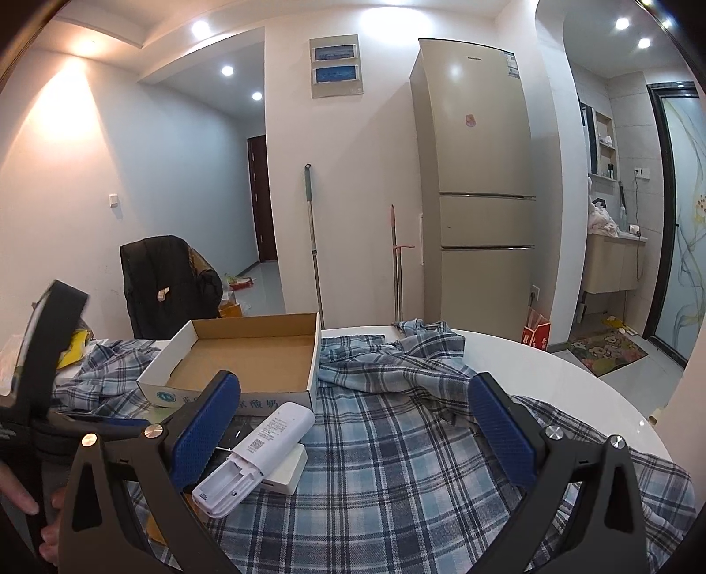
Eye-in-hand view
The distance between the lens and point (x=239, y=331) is 17.1 inches.
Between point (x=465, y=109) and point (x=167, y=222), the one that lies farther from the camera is point (x=167, y=222).
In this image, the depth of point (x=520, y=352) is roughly 13.9 inches.
